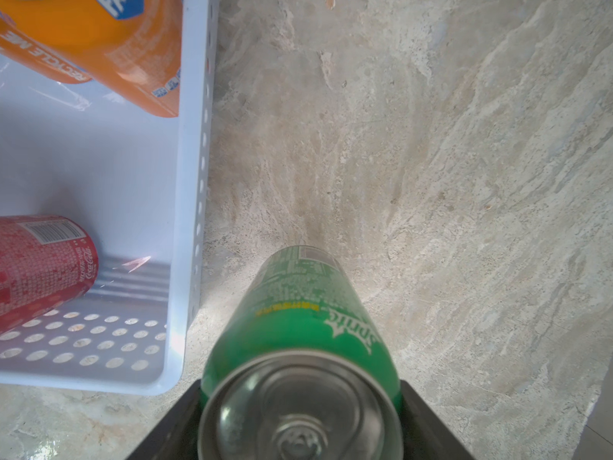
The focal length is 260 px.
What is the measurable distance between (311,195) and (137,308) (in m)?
0.171

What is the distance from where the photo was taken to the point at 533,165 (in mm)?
233

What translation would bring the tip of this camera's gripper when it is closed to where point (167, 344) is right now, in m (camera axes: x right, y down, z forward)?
(-0.074, 0.003, 0.044)

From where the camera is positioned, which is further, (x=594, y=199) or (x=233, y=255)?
(x=594, y=199)

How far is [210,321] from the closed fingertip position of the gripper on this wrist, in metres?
0.155

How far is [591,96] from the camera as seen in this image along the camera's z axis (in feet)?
0.754

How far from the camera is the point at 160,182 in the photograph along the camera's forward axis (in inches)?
7.96

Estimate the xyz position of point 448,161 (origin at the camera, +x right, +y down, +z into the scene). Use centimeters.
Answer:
(11.9, -5.3, 22.5)

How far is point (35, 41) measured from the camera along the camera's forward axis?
0.333ft

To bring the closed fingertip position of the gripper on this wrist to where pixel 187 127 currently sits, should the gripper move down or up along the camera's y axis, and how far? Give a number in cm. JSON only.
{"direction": "up", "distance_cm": 10.2}

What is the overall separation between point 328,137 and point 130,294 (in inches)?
8.05

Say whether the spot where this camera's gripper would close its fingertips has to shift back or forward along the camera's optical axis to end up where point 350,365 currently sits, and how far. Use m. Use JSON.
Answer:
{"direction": "back", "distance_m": 0.026}

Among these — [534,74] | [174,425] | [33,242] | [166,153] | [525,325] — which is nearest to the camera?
[174,425]

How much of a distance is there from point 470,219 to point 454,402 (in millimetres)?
171

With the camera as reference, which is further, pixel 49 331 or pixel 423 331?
pixel 423 331

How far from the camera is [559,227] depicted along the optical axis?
243 mm

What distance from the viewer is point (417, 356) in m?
0.245

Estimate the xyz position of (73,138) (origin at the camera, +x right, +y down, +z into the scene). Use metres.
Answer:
(-0.176, -0.064, 0.192)

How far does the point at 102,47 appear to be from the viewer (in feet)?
0.342

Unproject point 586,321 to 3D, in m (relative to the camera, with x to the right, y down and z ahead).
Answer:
(0.273, 0.083, 0.257)

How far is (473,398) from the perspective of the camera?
0.841 feet

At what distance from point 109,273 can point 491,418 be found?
0.385 m

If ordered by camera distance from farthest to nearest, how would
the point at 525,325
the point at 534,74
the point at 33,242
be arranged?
the point at 525,325
the point at 534,74
the point at 33,242

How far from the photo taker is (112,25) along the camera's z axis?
100 mm

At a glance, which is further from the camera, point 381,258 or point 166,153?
point 381,258

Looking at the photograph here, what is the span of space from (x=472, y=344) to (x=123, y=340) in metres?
0.299

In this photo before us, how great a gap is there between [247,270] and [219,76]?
0.468 feet
